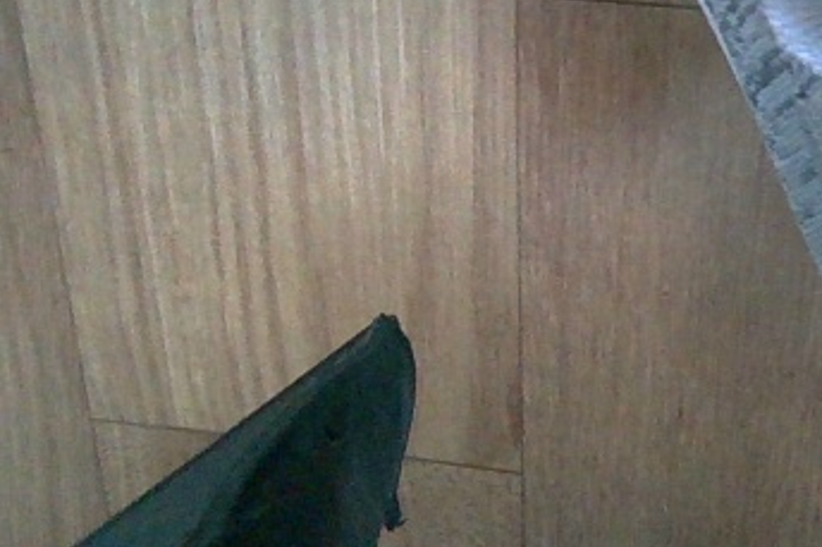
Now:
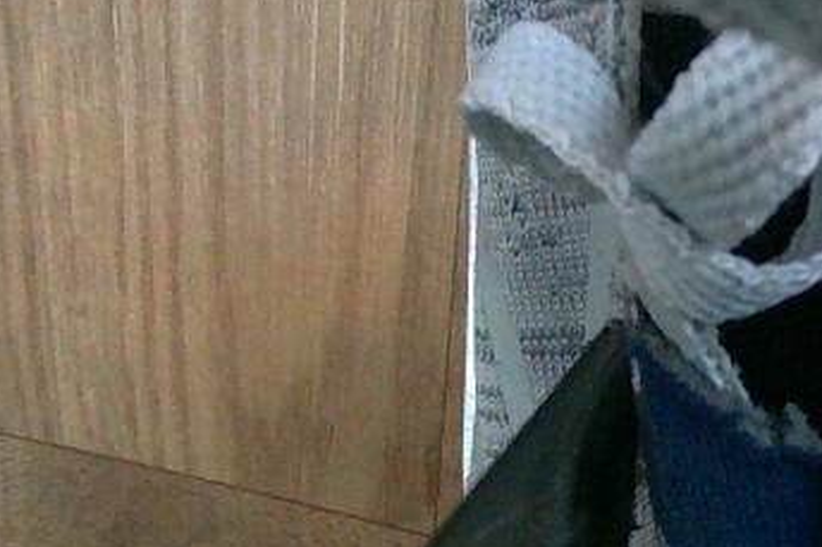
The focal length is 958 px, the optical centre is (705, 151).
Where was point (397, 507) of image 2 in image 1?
[487, 449]
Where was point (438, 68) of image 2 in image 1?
[488, 36]
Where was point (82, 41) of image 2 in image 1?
[168, 51]
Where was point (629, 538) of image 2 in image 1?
moved
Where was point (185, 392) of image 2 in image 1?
[284, 364]
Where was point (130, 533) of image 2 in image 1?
hidden
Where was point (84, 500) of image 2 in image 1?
hidden
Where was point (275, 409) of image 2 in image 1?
hidden
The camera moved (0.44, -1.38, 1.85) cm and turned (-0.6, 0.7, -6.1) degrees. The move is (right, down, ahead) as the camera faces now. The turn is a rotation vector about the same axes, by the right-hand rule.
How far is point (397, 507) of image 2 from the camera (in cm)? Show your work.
Match in image 1: (487, 449)
Lens distortion: small
With the camera's turn undone = (487, 449) rotated by (0.6, -0.7, 6.1) degrees = (445, 414)
Shift in y = 414 − 507 = -93 px
Pixels from centre = 414 − 151 = 263 px
Depth = (focal length × move down − pixels from centre × move ahead) ÷ shift = (958 × (-1.38) − 263 × 1.85) ÷ (-93) = (-1322.04 − 486.55) ÷ (-93) = -1808.59 ÷ (-93) = 19.4 cm
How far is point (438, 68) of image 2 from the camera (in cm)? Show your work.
Match in image 1: (488, 36)
Lens distortion: small
With the camera's turn undone = (488, 36) rotated by (0.6, -0.7, 6.1) degrees = (489, 2)
Shift in y = 2 − 68 = -66 px
Pixels from centre = 2 − 151 = -149 px
Depth = (focal length × move down − pixels from centre × move ahead) ÷ shift = (958 × (-1.38) − (-149) × 1.85) ÷ (-66) = (-1322.04 − (-275.65)) ÷ (-66) = -1046.39 ÷ (-66) = 15.9 cm
